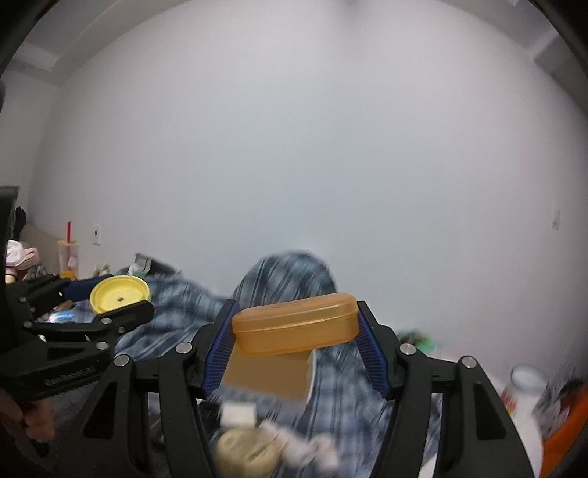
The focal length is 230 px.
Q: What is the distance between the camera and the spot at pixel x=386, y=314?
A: 24.6 inches.
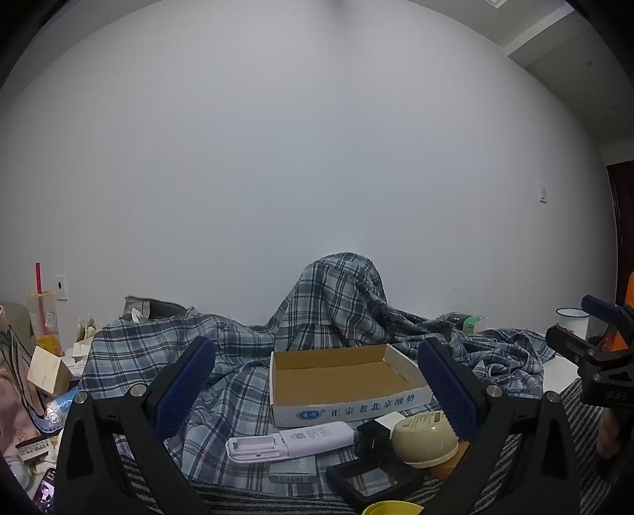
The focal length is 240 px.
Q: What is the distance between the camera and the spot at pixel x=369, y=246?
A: 26.2 inches.
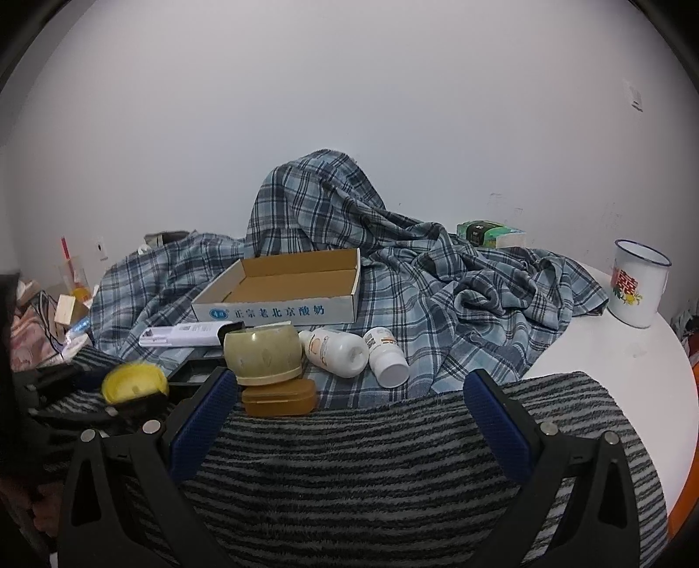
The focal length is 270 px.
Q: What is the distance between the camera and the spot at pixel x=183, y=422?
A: 2.6 inches.
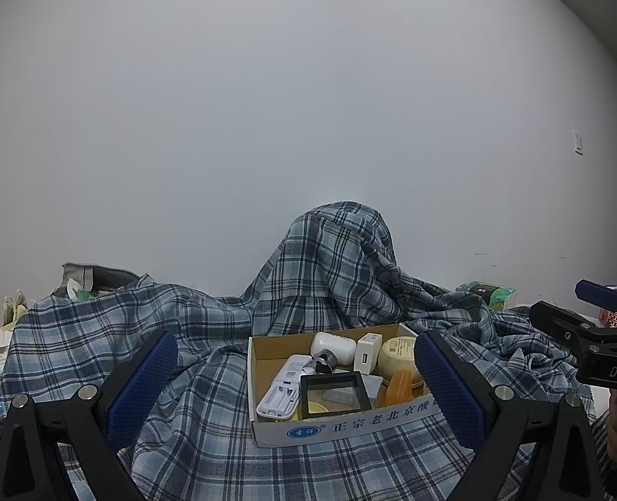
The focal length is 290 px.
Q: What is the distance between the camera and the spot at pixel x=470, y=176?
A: 25.0 inches.
